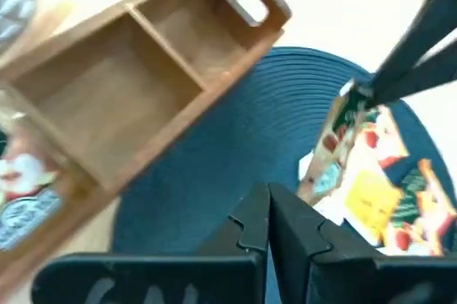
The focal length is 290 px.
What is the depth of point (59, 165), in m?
0.142
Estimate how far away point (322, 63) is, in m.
0.288
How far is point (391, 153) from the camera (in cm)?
30.2
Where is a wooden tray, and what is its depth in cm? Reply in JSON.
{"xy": [116, 85], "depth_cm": 19.2}
